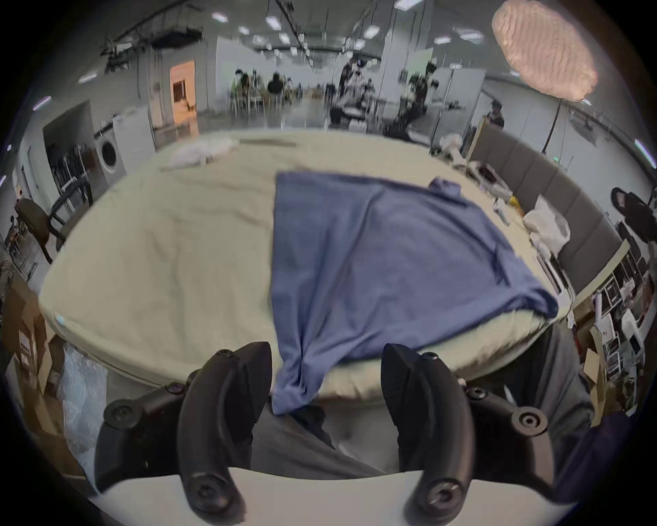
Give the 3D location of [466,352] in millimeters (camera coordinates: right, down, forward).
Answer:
(194, 125, 210)

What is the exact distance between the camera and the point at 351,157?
0.604 m

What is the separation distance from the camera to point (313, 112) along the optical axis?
13.739ft

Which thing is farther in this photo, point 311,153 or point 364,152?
point 364,152

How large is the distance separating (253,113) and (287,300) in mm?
5779

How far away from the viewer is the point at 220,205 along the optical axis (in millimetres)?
351

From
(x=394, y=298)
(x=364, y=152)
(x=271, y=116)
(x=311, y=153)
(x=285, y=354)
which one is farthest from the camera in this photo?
(x=271, y=116)

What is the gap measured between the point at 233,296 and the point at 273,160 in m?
0.469

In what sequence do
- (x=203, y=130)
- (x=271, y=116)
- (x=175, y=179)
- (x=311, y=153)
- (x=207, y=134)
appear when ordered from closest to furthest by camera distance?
(x=175, y=179) < (x=311, y=153) < (x=207, y=134) < (x=203, y=130) < (x=271, y=116)

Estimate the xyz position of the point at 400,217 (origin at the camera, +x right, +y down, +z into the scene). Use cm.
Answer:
(15.5, -10.0, 39.2)

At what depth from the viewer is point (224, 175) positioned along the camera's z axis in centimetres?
44.0

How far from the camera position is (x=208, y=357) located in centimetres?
17.4

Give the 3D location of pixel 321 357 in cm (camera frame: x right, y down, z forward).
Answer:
(-0.8, 9.4, 18.2)

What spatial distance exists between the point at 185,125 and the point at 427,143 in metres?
5.891

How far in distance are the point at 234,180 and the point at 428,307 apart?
1.630ft

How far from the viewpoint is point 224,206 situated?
35.0 cm

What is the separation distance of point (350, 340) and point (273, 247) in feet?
0.584

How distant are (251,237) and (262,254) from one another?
0.044 m

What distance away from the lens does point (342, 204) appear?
38.5cm

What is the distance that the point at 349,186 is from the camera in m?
0.444

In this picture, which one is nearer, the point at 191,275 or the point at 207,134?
the point at 191,275

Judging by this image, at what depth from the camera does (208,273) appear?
0.803 ft

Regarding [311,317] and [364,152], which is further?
[364,152]
